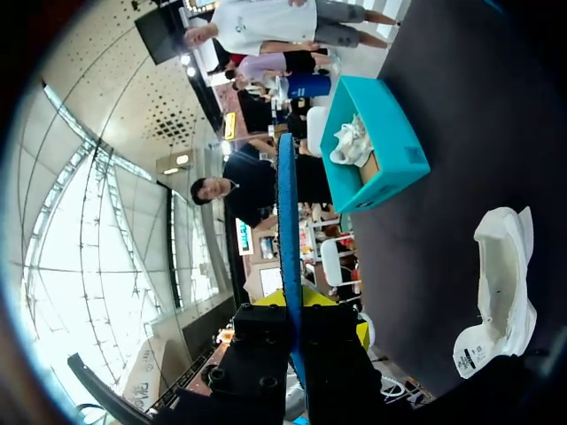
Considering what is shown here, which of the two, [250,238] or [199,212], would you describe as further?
[250,238]

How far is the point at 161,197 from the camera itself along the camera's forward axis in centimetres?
480.5

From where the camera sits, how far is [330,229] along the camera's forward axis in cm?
292.2

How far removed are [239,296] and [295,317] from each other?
7.93 meters

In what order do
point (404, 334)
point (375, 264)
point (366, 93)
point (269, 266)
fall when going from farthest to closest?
point (269, 266)
point (375, 264)
point (404, 334)
point (366, 93)

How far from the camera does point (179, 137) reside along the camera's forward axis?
4926 mm

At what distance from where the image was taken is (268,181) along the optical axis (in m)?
1.49

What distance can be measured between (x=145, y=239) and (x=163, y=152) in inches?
117.28

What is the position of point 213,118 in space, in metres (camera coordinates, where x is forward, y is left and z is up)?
(5.168, 2.781, 3.344)

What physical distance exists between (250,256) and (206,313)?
2.87 m

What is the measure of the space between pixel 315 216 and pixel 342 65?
239.0 cm

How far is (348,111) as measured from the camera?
1.639ft

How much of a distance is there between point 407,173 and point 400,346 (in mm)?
592

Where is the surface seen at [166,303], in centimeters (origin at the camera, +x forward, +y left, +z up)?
(384.3, 359.8, -236.7)

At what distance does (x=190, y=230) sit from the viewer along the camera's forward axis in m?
5.89

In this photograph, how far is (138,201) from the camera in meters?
3.77

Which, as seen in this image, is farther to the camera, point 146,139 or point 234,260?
point 234,260

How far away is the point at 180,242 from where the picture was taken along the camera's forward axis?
206.88 inches

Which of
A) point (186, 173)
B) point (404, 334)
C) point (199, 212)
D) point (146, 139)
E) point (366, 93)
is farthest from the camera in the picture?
point (199, 212)

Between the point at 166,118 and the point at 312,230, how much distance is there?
218.15 inches

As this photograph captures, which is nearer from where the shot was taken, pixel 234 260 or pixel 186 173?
pixel 186 173

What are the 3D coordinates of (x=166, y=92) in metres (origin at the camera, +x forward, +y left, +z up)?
(3.504, 3.792, 3.662)

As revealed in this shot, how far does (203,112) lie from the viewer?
4901mm
